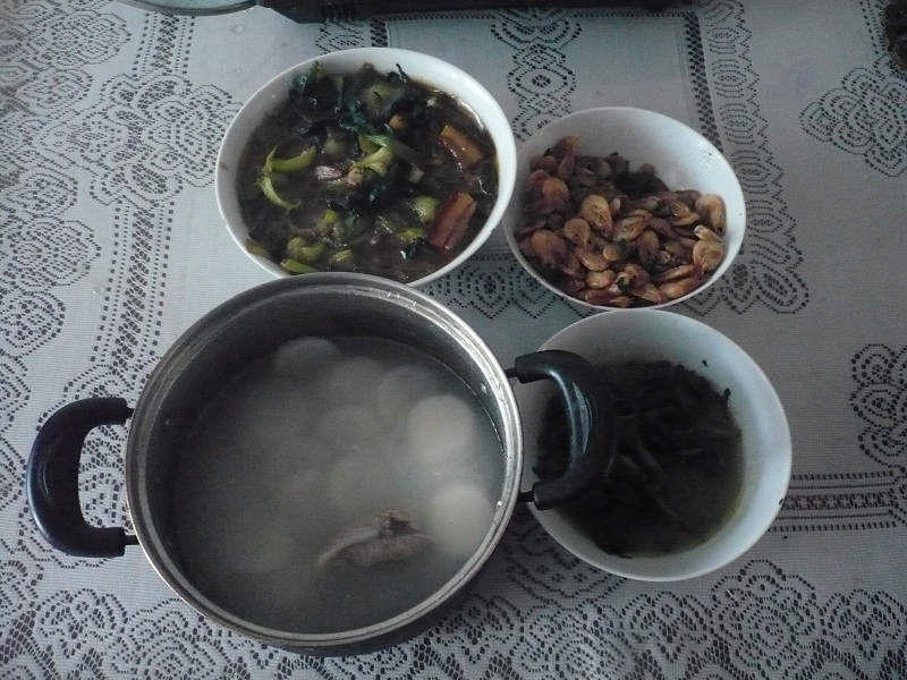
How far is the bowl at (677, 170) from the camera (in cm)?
66.8
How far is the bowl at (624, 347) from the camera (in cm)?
59.1
